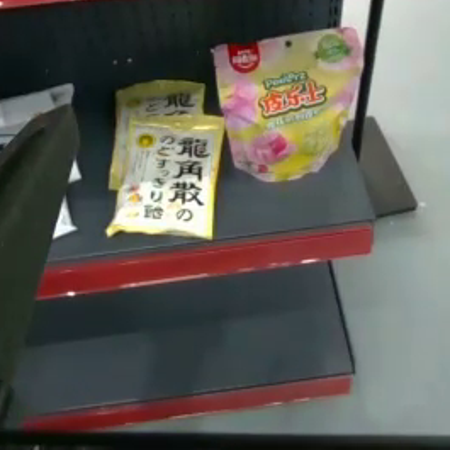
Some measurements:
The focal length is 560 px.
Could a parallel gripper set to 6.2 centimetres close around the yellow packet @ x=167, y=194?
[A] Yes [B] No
B
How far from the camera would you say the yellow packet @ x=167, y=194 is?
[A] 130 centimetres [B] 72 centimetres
B
